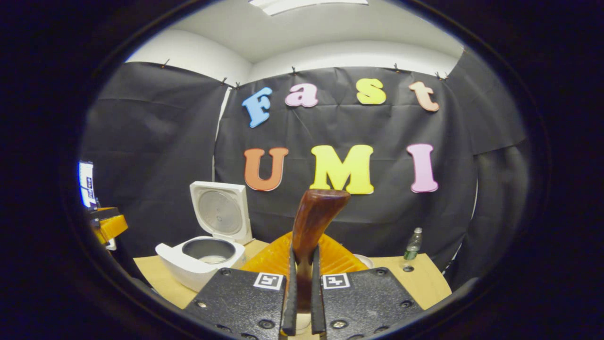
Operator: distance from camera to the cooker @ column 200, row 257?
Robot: 34.7 cm
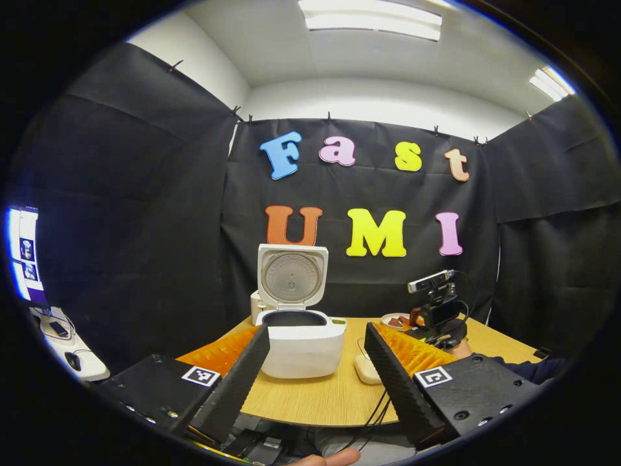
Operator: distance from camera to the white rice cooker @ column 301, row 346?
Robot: 40.2 cm
